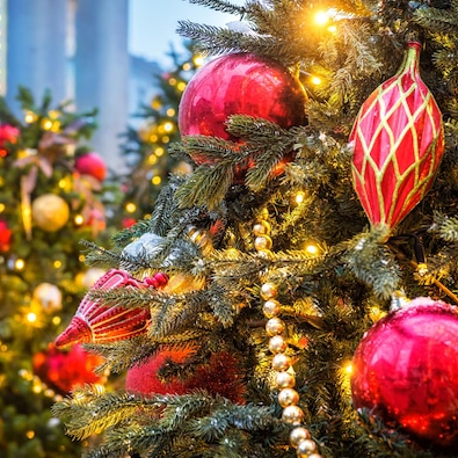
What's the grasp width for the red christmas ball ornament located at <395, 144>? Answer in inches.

That'd be about 3.6 in.

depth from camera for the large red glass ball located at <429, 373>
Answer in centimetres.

Depth: 99.7 cm.

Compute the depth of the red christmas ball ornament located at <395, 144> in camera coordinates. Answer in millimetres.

1080 mm or so.

